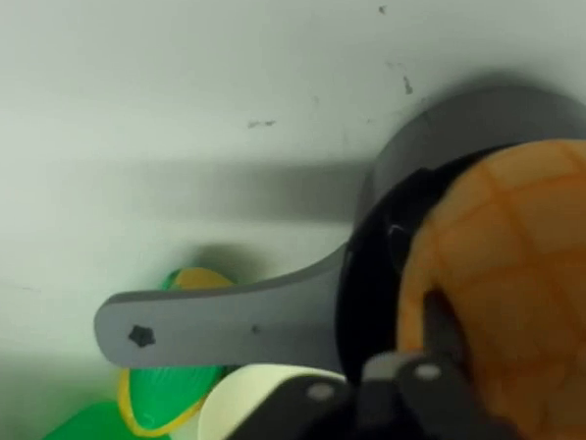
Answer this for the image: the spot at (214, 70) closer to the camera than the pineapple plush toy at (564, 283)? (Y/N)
N
